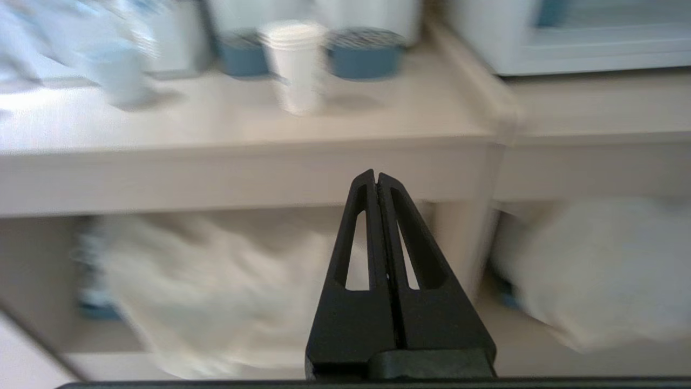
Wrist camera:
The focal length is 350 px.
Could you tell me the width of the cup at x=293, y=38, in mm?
71 millimeters
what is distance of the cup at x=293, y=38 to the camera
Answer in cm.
40.4 centimeters
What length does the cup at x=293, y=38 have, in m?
0.120 meters
